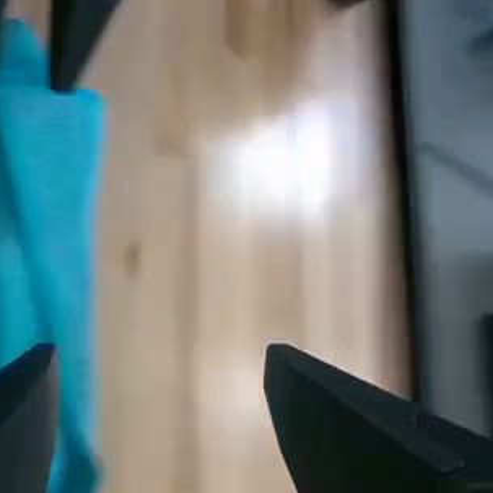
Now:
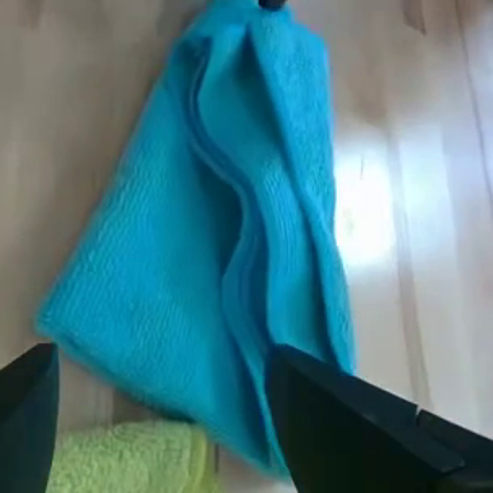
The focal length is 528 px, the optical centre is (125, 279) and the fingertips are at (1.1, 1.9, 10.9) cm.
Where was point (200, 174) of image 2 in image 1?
out of view
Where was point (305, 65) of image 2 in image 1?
[63, 135]
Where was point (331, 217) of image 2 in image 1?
[81, 289]
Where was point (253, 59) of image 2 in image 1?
out of view
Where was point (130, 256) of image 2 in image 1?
out of view
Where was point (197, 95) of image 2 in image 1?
out of view
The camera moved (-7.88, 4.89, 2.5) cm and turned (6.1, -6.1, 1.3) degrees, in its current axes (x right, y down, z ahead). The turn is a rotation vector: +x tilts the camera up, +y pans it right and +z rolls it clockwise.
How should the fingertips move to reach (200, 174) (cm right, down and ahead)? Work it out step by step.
In image 1: out of view, so can't triangulate
Depth ≈ 20.6 cm
Right of the camera = (x - centre x) × depth / focal length = (200 - 125) × 20.6 / 528 = 2.9 cm
Down from the camera = (y - centre y) × depth / focal length = (174 - 279) × 20.6 / 528 = -4.1 cm
Offset = (right, down, depth) - fingertips = (2.9, -4.1, 20.6) - (1.1, 1.9, 10.9) = (1.8, -6.0, 9.7) cm
Between the fingers? no
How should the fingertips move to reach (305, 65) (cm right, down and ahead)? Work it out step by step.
In image 1: (63, 135)
Lens distortion: small
Corrected for the turn = (63, 135) rotated by (-6.1, 6.1, -1.3) degrees = (118, 195)
Shift in x = 118 - 305 = -187 px
Pixels from centre = 118 - 125 = -7 px
Depth = (focal length × move right - pixels from centre × move ahead) / shift = (528 × (-7.88) - (-7) × 2.5) / (-187) = (-4160.64 - (-17.5)) / (-187) = -4143.14 / (-187) = 22.2 cm
Right of the camera = (x - centre x) × depth / focal length = (305 - 125) × 22.2 / 528 = 7.6 cm
Down from the camera = (y - centre y) × depth / focal length = (65 - 279) × 22.2 / 528 = -9.0 cm
Offset = (right, down, depth) - fingertips = (7.6, -9.0, 22.2) - (1.1, 1.9, 10.9) = (6.5, -10.9, 11.3) cm
Between the fingers? no
